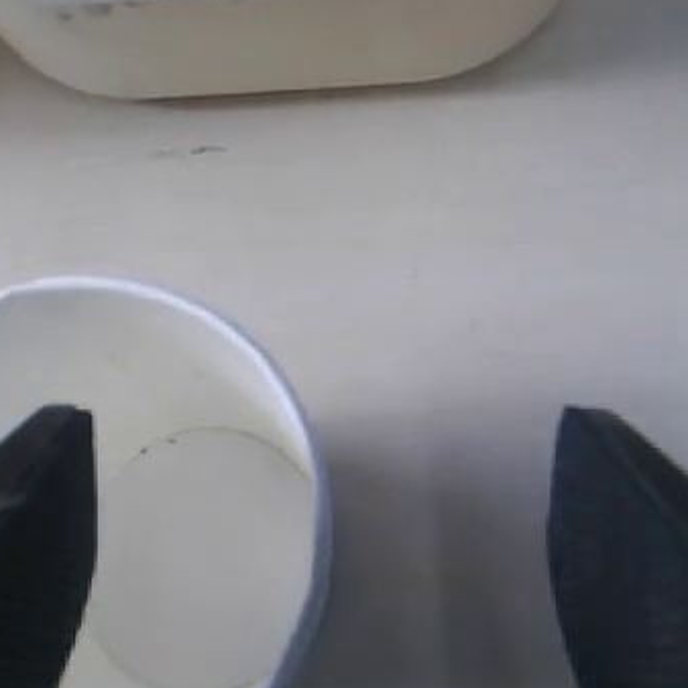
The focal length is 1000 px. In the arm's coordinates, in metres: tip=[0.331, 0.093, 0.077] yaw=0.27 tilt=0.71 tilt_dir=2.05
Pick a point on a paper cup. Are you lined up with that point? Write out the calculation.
Paper cup: pixel (202, 548)
Going straight down, the gripper lands at: (400, 513)
Error right in the picture ≈ -0.042 m
Error up in the picture ≈ -0.007 m
Picture right, in the arm's axes = (cos(yaw), sin(yaw)) = (cos(0.27), sin(0.27)) = (0.964, 0.267)
Picture up, in the arm's axes = (-sin(yaw), cos(yaw)) = (-0.267, 0.964)
Move = error right × picture right + error up × picture up = -0.042 × (0.964, 0.267) + (-0.007) × (-0.267, 0.964) = (-0.039, -0.018) m
Goal = tip + move = (0.331, 0.093) + (-0.039, -0.018) = (0.292, 0.075) m
Distance to move = √((-0.039)² + (-0.018)²) = 0.043 m
Lined up (within 0.02 m)? 0.043 ≥ 0.02, so no
